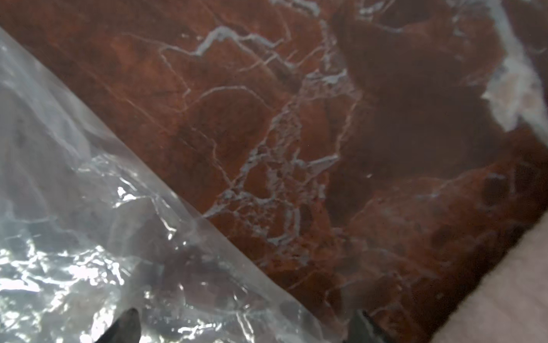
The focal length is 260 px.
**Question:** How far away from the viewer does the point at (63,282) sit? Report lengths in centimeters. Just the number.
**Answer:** 9.2

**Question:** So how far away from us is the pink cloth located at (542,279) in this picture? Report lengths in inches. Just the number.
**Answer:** 3.4

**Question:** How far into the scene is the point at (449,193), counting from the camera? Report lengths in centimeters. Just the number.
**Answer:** 10.7

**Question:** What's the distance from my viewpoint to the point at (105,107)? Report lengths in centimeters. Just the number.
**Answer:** 8.9

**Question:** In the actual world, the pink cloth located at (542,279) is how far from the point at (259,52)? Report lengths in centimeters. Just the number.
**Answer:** 10.9

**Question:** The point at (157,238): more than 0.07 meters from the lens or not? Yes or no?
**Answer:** yes

